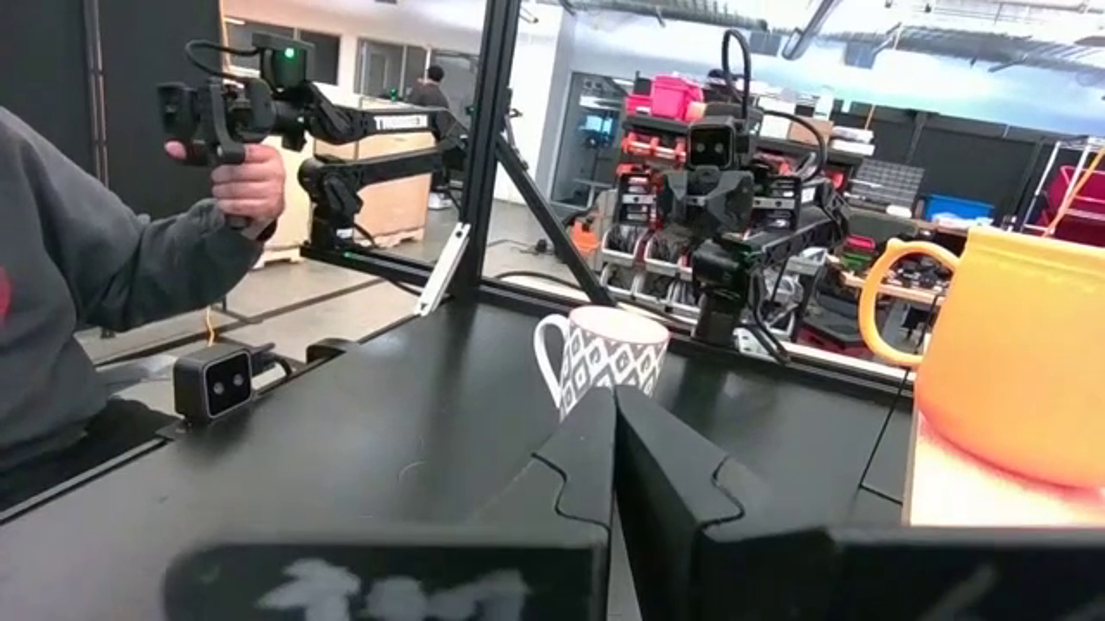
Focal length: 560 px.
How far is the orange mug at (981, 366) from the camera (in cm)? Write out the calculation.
Real size ≈ 9.2 cm
Edges: (981, 228), (981, 457)
Size in the image = 457 − 228 = 229 px
Distance from the camera = focal length × real size ÷ size in the image = 560 × 9.2 ÷ 229 = 22.5 cm
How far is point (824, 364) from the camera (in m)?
0.707
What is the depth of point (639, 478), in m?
0.080
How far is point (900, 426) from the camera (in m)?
0.603
